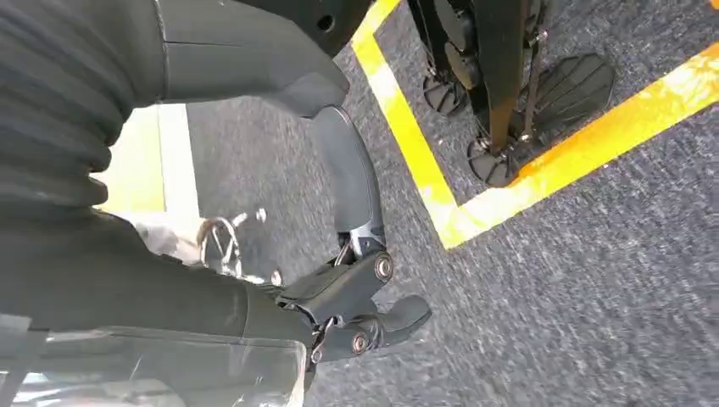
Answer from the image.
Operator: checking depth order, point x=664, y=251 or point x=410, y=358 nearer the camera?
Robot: point x=664, y=251
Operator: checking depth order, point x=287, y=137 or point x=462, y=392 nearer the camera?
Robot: point x=462, y=392
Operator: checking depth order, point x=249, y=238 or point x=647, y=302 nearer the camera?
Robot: point x=647, y=302
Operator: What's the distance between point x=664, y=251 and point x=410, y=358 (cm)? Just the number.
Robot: 47.0
